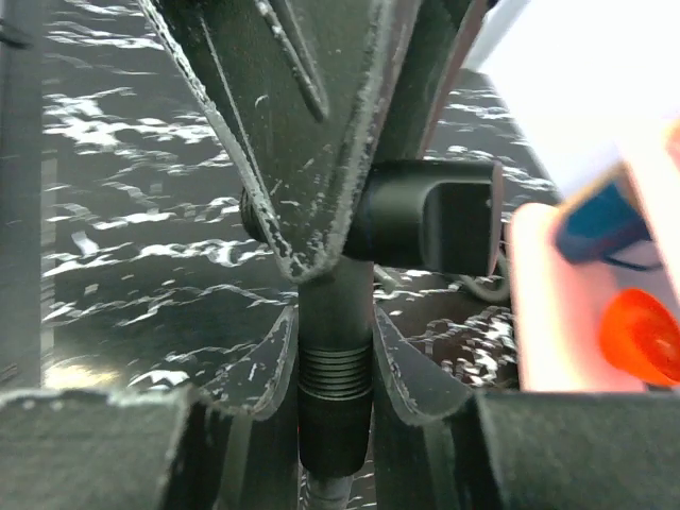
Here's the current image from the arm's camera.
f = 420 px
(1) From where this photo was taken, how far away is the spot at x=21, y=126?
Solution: roughly 34.9 cm
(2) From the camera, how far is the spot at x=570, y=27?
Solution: roughly 66.0 cm
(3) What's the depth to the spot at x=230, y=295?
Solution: roughly 35.1 cm
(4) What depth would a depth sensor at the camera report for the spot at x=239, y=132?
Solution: roughly 9.3 cm
